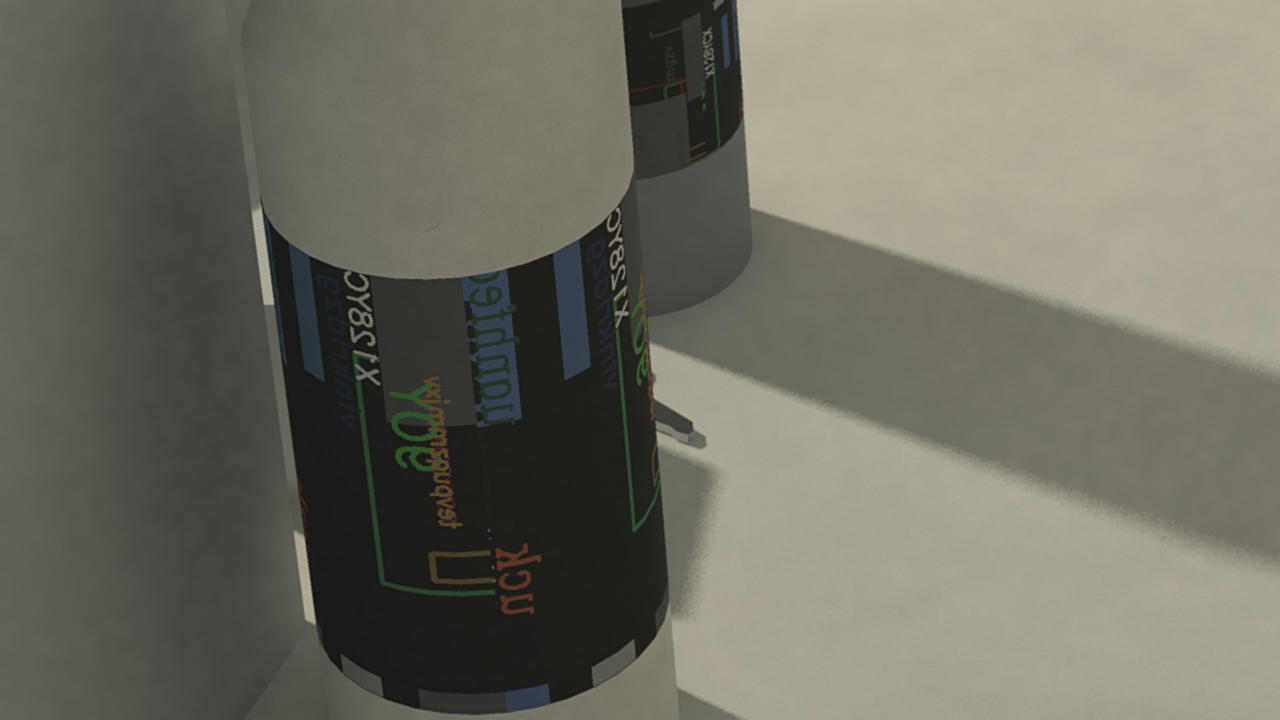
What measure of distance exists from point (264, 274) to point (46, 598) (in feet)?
0.540

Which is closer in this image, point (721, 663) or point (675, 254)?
point (721, 663)

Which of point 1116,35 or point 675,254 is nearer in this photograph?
point 675,254

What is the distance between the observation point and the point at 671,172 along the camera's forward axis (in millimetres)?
1279

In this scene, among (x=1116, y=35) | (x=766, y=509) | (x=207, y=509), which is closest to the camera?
(x=207, y=509)

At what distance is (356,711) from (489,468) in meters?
0.080

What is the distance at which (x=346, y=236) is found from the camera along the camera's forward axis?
1.051m

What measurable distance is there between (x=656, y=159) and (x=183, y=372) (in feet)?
0.620

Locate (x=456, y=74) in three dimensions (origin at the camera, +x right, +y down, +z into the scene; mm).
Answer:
(-35, -55, 1029)

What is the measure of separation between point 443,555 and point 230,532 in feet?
0.275

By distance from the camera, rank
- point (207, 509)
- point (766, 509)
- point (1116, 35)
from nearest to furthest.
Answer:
1. point (207, 509)
2. point (766, 509)
3. point (1116, 35)

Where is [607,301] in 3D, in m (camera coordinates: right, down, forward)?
(-0.007, -0.012, 1.074)

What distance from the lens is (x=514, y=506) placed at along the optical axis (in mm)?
1085

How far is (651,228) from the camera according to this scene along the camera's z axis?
4.219ft

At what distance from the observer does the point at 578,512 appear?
1.093 meters

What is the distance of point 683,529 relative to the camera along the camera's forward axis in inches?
48.39

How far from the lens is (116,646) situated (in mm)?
1114

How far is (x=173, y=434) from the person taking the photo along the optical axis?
1.124 meters

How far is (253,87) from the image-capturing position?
1.054 meters

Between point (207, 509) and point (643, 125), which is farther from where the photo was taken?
point (643, 125)

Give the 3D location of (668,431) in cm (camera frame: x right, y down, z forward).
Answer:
(0.7, 1.7, 125.9)

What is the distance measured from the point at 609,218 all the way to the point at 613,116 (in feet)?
0.071

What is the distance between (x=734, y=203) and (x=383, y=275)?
25.9cm
